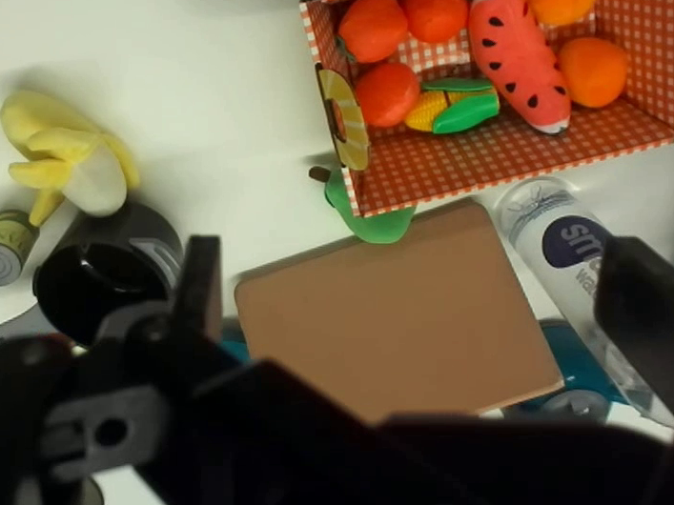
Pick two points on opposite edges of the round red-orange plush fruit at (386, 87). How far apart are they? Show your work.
True span ≈ 5.1 cm
Opposite edges: (377, 65), (400, 122)
Apparent span = √((400 − 377)² + (122 − 65)²) = 61 px
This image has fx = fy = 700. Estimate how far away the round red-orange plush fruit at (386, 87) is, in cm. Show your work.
Distance = focal length × true span ÷ apparent span = 700 × 5.1 ÷ 61 = 58.5 cm
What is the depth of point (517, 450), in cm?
9.1
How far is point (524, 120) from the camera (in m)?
0.594
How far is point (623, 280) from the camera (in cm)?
14.6
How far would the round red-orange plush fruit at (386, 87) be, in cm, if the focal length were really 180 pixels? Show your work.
Distance = focal length × true span ÷ apparent span = 180 × 5.1 ÷ 61 = 15.0 cm
